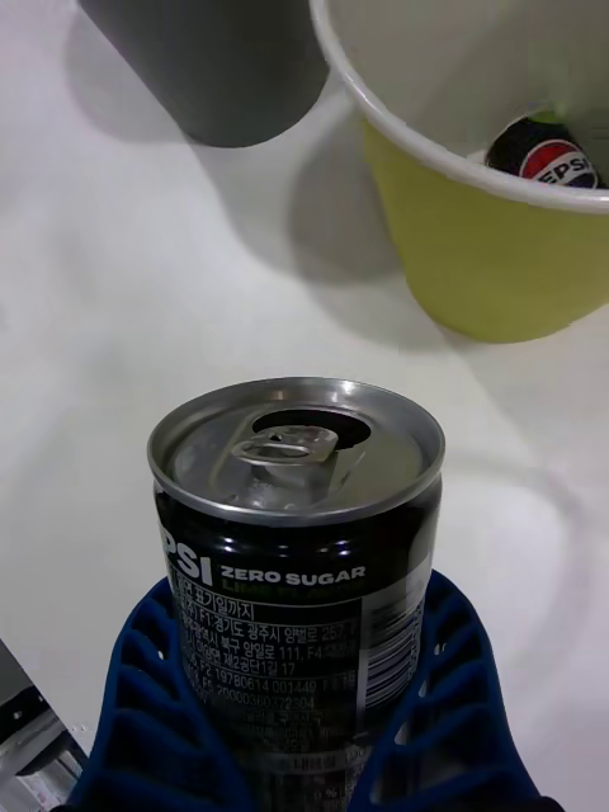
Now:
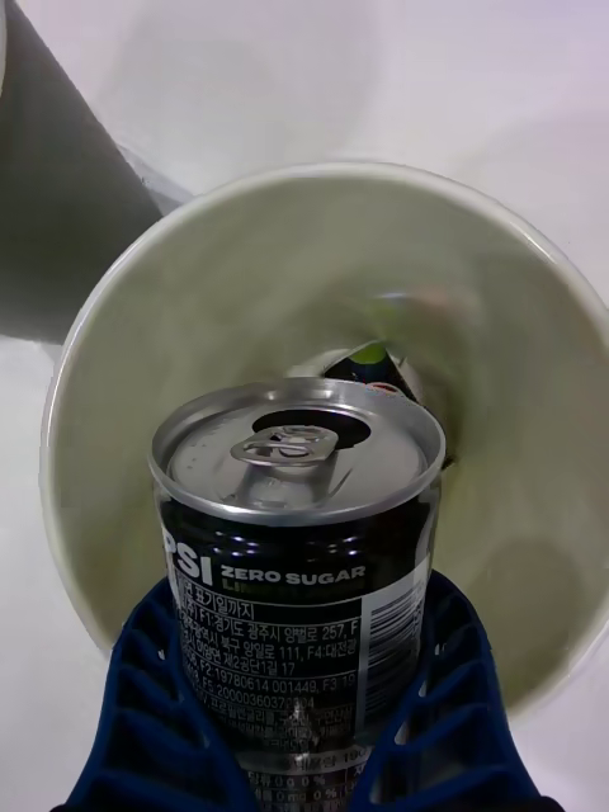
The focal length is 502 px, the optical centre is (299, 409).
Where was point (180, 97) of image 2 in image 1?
out of view
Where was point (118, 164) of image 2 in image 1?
out of view
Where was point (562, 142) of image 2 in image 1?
out of view
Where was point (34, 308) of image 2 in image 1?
[226, 23]
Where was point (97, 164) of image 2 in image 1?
out of view
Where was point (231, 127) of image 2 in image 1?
out of view
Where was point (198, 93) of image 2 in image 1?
out of view
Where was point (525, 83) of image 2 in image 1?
out of view
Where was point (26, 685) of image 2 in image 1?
[130, 467]
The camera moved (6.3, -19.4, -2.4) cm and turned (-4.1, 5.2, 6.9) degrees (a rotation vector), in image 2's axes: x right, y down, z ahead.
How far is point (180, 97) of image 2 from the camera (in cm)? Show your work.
In image 1: out of view, so can't triangulate
Depth by eye ≈ 44.3 cm
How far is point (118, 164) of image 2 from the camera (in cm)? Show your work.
In image 1: out of view, so can't triangulate
Depth by eye ≈ 34.9 cm
